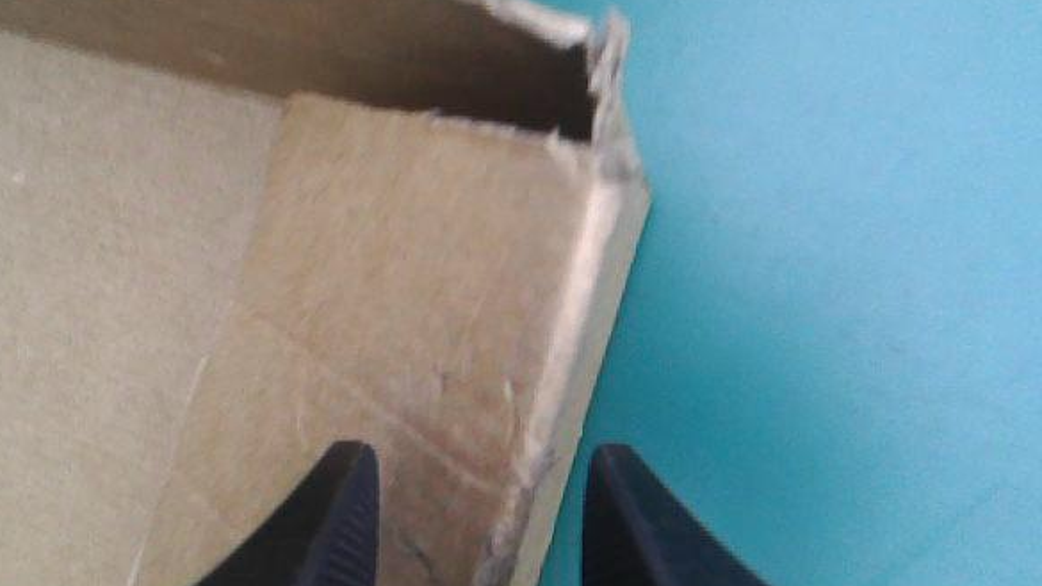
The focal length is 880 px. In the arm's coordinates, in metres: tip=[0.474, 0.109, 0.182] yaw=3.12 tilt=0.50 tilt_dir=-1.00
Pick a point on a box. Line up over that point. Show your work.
Box: pixel (157, 330)
Where the gripper would land: (479, 506)
Gap right in the picture ≈ -0.107 m
Gap up in the picture ≈ 0.021 m
Picture right, in the arm's axes = (cos(yaw), sin(yaw)) = (cos(3.12), sin(3.12)) = (-1.000, 0.022)
Picture up, in the arm's axes = (-sin(yaw), cos(yaw)) = (-0.022, -1.000)
Move = gap right × picture right + gap up × picture up = -0.107 × (-1.000, 0.022) + 0.021 × (-0.022, -1.000) = (0.107, -0.023) m
Goal = tip + move = (0.474, 0.109) + (0.107, -0.023) = (0.581, 0.086) m
Length of the move = √(0.107² + (-0.023)²) = 0.109 m
Lined up already (within 0.02 m)? 0.109 ≥ 0.02, so no
